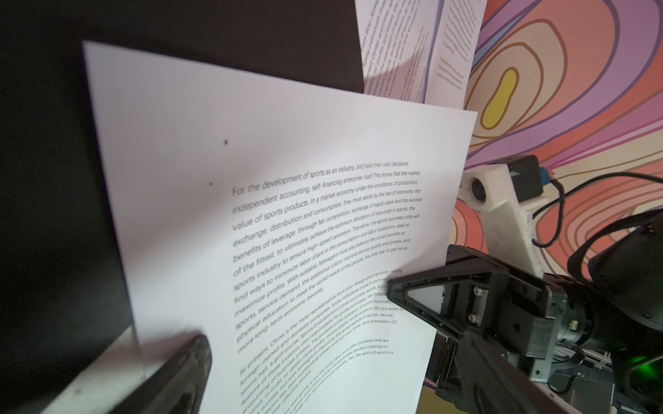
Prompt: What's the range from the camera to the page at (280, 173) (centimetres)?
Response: 10.6 cm

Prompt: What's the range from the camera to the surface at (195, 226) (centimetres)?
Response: 8.0 cm

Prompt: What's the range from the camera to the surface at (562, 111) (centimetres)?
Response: 38.5 cm

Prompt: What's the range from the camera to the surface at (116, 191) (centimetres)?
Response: 6.2 cm

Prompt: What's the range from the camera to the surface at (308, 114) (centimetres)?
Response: 11.0 cm

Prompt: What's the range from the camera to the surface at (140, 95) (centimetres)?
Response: 6.2 cm

